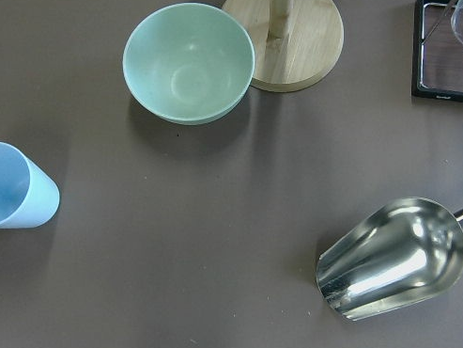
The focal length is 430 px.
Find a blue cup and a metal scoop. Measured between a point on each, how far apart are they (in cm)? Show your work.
Blue cup: at (10, 195), depth ≈ 45.9 cm
Metal scoop: at (403, 254), depth ≈ 43.6 cm
Difference across the image ≈ 41.2 cm
Depth difference = 45.9 - 43.6 = 2.3 cm
Total distance = √(difference across the image² + depth difference²) = √(41.2² + 2.3²) = 41.3 cm
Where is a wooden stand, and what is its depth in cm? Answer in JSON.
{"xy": [295, 65], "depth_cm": 50.0}
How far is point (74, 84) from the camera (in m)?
0.497
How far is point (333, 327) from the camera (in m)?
0.440
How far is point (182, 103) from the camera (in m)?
0.487
